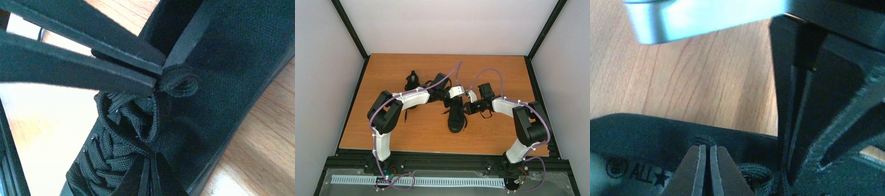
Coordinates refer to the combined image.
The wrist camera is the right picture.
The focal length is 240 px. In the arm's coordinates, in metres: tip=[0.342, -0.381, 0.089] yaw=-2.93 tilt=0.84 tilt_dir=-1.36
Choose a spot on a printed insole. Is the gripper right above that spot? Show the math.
Printed insole: pixel (625, 170)
Where the gripper would land: (708, 161)
Error right in the image ~ -0.050 m
Error up in the image ~ -0.001 m
Image right, in the arm's axes = (cos(yaw), sin(yaw)) = (cos(-2.93), sin(-2.93)) = (-0.978, -0.210)
Image up, in the arm's axes = (-sin(yaw), cos(yaw)) = (0.210, -0.978)
Move = error right * image right + error up * image up = -0.050 * (-0.978, -0.210) + (-0.001) * (0.210, -0.978) = (0.049, 0.011) m
Goal = tip + move = (0.342, -0.381) + (0.049, 0.011) = (0.391, -0.370) m
Length of the move = sqrt(0.049**2 + 0.011**2) = 0.050 m
Lined up (within 0.02 m)? 0.050 >= 0.02, so no
